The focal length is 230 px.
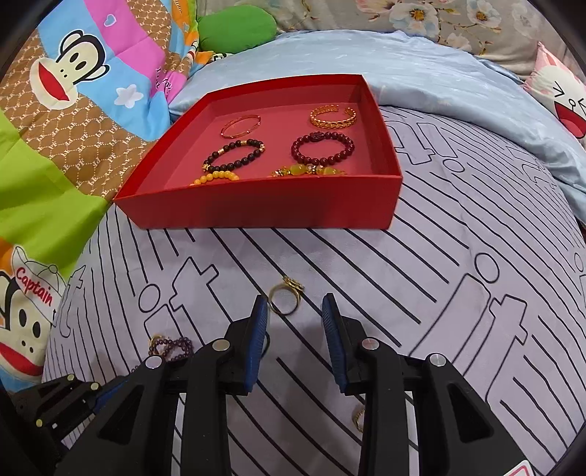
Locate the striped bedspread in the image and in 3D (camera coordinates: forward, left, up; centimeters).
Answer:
(457,274), at (12.6, -11.3, -2.0)

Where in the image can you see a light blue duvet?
(439, 69)

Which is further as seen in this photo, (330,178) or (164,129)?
(164,129)

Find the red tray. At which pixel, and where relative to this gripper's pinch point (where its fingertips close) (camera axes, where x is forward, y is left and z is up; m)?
(263, 208), offset (0.023, 0.022, 0.062)

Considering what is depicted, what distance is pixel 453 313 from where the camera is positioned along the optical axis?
11.4 cm

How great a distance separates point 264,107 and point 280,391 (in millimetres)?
354

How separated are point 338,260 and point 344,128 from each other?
17.5 cm

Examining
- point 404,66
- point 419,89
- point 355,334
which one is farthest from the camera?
point 404,66

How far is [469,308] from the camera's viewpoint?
112 millimetres

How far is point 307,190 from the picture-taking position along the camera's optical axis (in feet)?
0.431

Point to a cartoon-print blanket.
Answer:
(73, 121)

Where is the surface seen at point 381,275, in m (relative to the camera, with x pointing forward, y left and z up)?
(0.137, -0.056, -0.019)

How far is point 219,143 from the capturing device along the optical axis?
0.264 metres

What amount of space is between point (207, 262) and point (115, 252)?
132mm

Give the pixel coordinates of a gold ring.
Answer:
(285, 298)

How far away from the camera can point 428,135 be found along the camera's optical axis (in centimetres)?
21.6

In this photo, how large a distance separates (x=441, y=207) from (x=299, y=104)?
248 mm

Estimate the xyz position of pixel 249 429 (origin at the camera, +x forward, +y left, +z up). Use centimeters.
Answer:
(9.8, 2.6, -10.7)

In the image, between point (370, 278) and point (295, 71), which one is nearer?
point (370, 278)

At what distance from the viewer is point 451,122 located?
0.229 m

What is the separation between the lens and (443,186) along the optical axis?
16.8 cm

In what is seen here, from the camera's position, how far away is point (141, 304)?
0.504 feet
